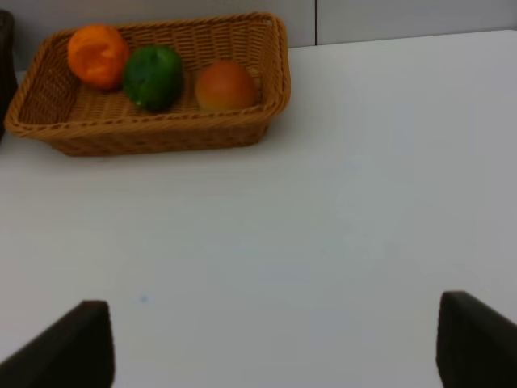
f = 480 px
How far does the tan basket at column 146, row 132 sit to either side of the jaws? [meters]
0.113 meters left

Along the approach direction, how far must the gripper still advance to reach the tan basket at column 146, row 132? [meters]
0.372 meters

